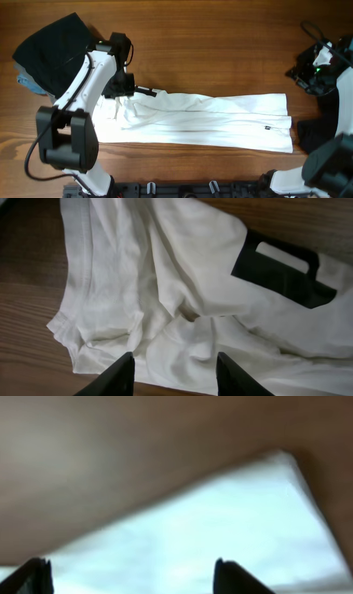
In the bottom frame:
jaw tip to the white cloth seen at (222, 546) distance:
16 cm.
